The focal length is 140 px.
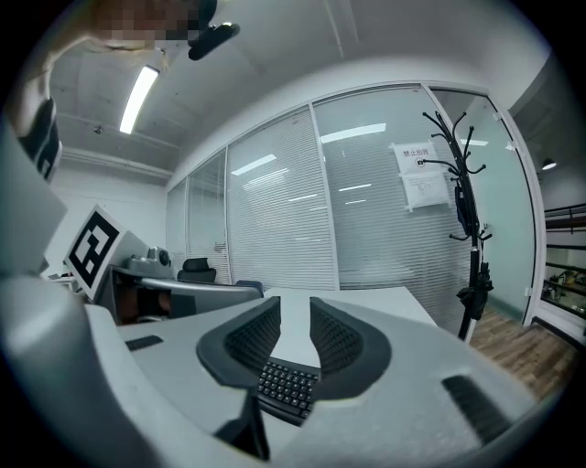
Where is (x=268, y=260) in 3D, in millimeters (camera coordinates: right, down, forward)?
(-221, 278, 1156)

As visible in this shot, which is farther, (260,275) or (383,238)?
(260,275)

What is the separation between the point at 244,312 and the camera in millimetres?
79

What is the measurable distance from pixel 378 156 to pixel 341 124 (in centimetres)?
41.4

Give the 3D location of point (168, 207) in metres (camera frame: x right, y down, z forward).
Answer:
(-2.761, -0.479, 2.357)

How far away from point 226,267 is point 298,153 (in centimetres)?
135.9

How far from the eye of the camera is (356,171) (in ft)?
2.889

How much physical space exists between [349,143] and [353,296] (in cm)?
106.6

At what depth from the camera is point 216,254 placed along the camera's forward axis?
1.482 m

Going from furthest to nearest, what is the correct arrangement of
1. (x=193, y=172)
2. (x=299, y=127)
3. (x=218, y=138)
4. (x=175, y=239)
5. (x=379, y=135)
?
(x=175, y=239), (x=193, y=172), (x=218, y=138), (x=299, y=127), (x=379, y=135)

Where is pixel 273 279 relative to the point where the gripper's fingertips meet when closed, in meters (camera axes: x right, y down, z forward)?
(-0.173, 0.382, 1.025)

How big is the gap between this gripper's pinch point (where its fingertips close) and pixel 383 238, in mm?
908

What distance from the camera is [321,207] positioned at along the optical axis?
0.979m

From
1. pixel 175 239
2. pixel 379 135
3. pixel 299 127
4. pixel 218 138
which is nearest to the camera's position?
pixel 379 135

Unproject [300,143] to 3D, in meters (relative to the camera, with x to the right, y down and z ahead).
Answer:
(0.056, -0.744, 1.072)

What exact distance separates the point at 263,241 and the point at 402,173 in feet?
3.912

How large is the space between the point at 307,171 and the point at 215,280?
158.1cm

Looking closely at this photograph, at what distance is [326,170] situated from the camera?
3.182 ft

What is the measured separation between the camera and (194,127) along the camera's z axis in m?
2.061

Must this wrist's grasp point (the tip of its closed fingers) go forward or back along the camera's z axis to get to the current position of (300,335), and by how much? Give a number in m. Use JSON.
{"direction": "forward", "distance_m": 0.356}

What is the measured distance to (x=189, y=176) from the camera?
1.924 metres

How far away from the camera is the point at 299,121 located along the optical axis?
1.085 meters

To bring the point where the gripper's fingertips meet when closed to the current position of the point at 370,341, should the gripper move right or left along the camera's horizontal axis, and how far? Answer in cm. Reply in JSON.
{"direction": "right", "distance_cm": 4.2}

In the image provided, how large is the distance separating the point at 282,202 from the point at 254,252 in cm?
53.1

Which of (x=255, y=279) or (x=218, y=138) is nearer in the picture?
(x=255, y=279)

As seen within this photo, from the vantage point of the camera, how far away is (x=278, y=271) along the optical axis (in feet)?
3.647

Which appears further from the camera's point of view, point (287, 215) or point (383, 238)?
point (287, 215)
